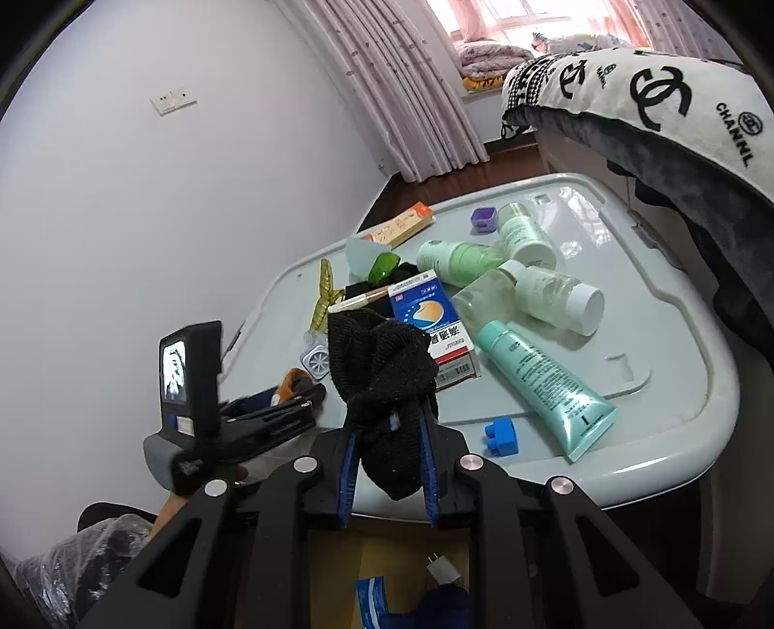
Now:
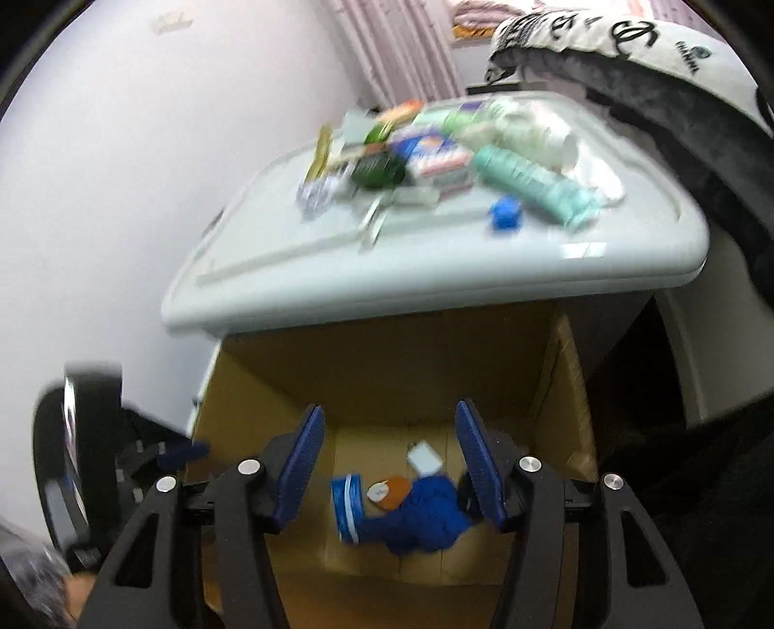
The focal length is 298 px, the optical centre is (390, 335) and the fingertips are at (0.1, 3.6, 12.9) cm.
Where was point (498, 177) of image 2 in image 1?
[503, 370]
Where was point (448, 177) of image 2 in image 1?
[450, 366]
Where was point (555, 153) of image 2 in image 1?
[573, 322]
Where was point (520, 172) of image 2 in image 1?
[527, 370]
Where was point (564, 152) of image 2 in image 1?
[585, 319]
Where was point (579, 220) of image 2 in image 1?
[584, 445]
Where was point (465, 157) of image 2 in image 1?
[468, 337]
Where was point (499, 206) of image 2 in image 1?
[496, 432]
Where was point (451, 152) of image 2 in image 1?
[453, 331]
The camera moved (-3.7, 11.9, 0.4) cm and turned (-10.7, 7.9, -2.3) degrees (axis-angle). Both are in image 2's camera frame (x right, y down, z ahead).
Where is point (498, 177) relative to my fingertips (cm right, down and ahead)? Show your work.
Match in image 1: (503, 370)
Lens distortion: too large to triangulate
Estimated depth: about 21.0 cm
Right of the camera: about 9.0 cm
Down from the camera: about -13.1 cm
From the fingertips = (right, down, depth) - fingertips = (9.0, -13.1, 21.0) - (0.1, 3.6, 12.9) = (8.9, -16.7, 8.1) cm
Would closing now pinch that exact spot? no
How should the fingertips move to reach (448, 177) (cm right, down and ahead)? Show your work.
Match in image 1: (450, 366)
Lens distortion: too large to triangulate
Estimated depth: about 22.2 cm
Right of the camera: about 4.9 cm
Down from the camera: about -13.3 cm
From the fingertips = (right, down, depth) - fingertips = (4.9, -13.3, 22.2) - (0.1, 3.6, 12.9) = (4.8, -16.9, 9.3) cm
Would closing now pinch that exact spot? no
